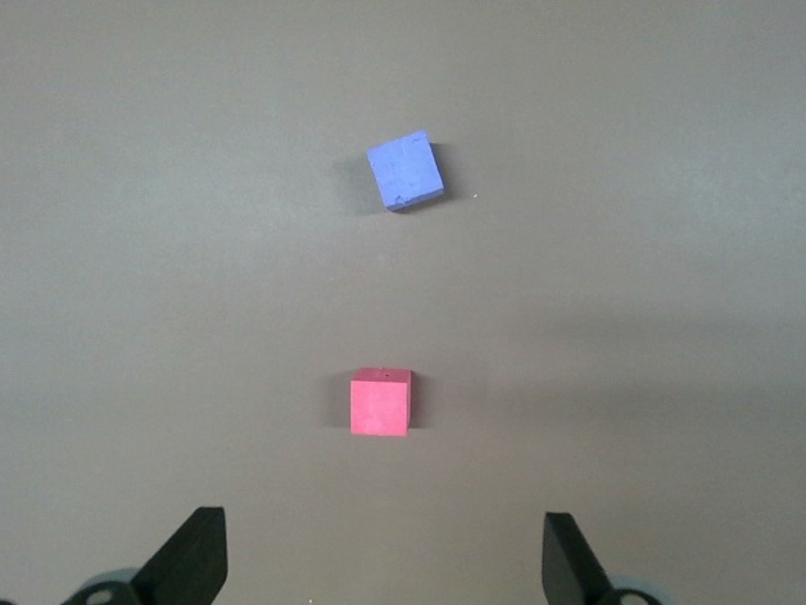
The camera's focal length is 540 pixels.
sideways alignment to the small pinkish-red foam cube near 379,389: left 3 cm
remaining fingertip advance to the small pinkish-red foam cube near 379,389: 40 cm
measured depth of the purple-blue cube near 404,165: 52 cm
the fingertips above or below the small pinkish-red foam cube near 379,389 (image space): below
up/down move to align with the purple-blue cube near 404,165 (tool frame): up 20 cm
